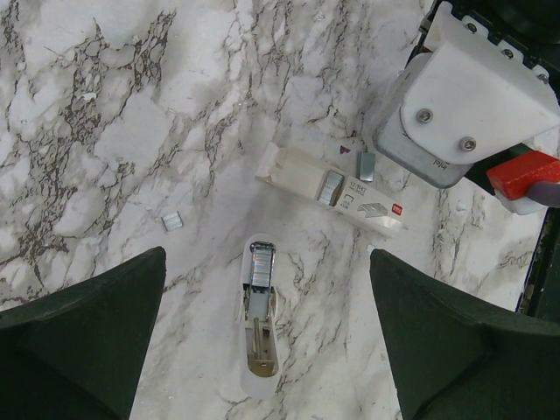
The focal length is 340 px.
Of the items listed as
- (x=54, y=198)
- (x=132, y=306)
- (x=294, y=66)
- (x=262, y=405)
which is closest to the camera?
(x=132, y=306)

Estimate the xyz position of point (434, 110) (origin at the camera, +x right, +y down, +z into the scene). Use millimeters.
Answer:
(56, -38, 126)

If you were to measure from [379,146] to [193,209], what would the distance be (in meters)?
0.16

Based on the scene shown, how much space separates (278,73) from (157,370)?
244mm

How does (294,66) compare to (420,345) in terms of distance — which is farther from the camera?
(294,66)

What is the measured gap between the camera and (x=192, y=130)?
0.26 m

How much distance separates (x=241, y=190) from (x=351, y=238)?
0.319 ft

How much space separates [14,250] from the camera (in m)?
0.23

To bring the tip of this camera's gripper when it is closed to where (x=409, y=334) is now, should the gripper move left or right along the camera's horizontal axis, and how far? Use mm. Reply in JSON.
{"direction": "right", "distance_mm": 45}

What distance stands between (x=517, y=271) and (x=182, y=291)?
0.30 m

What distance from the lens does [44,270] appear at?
0.23 metres

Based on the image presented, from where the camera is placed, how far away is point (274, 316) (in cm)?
24.3

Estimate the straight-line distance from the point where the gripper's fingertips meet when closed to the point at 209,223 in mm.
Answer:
120

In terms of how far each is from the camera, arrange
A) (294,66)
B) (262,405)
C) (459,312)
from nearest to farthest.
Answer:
(459,312) → (262,405) → (294,66)

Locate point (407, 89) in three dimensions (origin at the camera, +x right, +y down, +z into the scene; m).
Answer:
(0.046, -0.046, 0.126)

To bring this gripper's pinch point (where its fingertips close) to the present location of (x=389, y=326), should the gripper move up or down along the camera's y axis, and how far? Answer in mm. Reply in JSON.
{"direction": "down", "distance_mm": 22}

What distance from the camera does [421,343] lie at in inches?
3.75

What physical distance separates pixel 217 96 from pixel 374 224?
157 mm

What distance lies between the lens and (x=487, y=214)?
0.31m

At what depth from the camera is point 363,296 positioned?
0.28m

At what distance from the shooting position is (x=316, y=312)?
27.2 centimetres

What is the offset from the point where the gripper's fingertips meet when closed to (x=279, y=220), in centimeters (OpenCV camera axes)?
(0.4, -1.4, 12.1)

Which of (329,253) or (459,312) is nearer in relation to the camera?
(459,312)

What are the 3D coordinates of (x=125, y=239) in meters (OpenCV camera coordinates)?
(-0.113, 0.018, 0.245)

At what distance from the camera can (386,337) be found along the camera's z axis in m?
0.13

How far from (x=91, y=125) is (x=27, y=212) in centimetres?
7.4

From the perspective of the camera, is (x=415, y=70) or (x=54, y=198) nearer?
(x=415, y=70)
